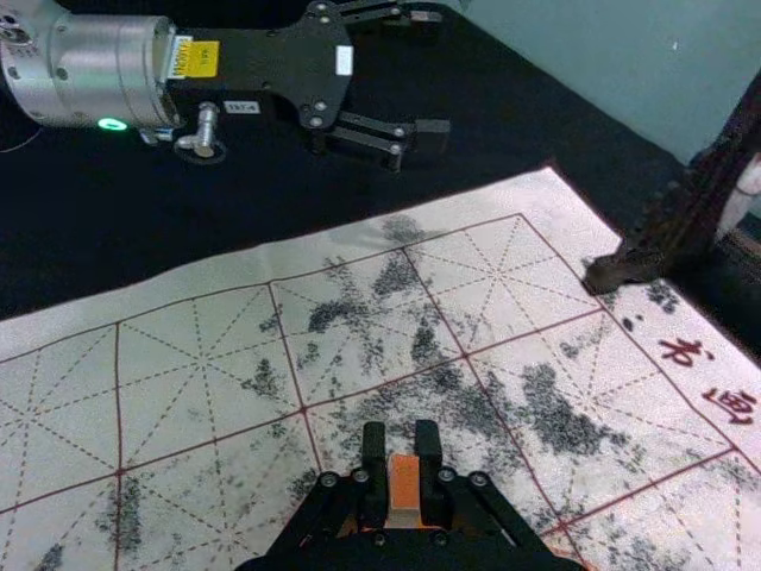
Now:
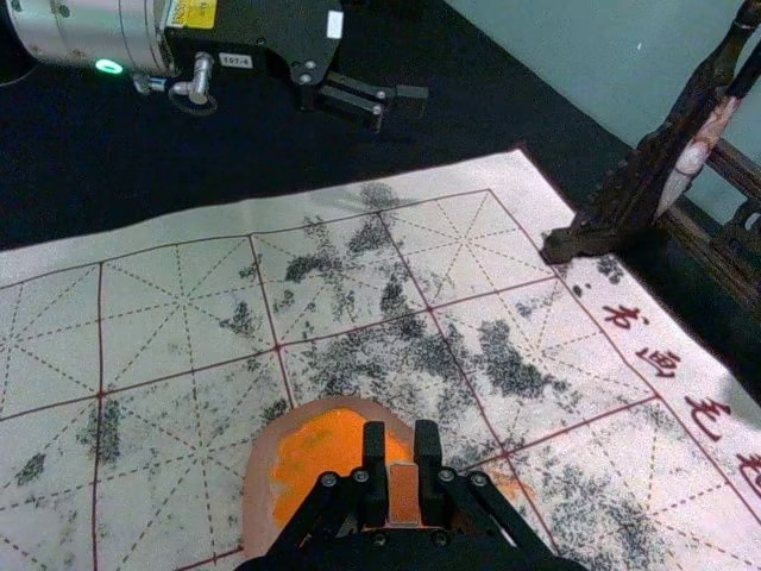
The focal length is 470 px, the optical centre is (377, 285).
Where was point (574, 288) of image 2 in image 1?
[624, 321]
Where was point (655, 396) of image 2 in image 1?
[732, 448]
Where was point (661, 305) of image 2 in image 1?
[726, 336]
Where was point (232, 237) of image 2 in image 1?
[251, 286]
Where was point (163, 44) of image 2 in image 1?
[165, 97]
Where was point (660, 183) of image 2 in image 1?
[719, 204]
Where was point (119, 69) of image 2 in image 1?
[122, 126]
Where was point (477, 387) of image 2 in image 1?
[524, 445]
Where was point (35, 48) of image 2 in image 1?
[36, 113]
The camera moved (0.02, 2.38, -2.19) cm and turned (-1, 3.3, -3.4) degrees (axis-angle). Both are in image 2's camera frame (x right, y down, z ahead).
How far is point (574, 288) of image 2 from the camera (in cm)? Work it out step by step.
In image 1: (624, 321)
Lens distortion: small
Without the rotation = (624, 321) rotated by (1, -3.3, 3.4) degrees = (588, 325)
Shift in y = 325 - 288 = 37 px
Pixels from centre = 325 - 285 = 40 px
Depth = (focal length * move down - pixels from centre * move ahead) / shift = (470 * 2.38 - 40 * (-2.19)) / 37 = (1118.6 - (-87.6)) / 37 = 1206.2 / 37 = 32.6 cm
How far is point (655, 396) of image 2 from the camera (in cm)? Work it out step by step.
In image 1: (732, 448)
Lens distortion: small
Without the rotation = (732, 448) rotated by (1, -3.3, 3.4) degrees = (680, 452)
Shift in y = 452 - 396 = 56 px
Pixels from centre = 452 - 285 = 167 px
Depth = (focal length * move down - pixels from centre * move ahead) / shift = (470 * 2.38 - 167 * (-2.19)) / 56 = (1118.6 - (-365.73)) / 56 = 1484.33 / 56 = 26.5 cm
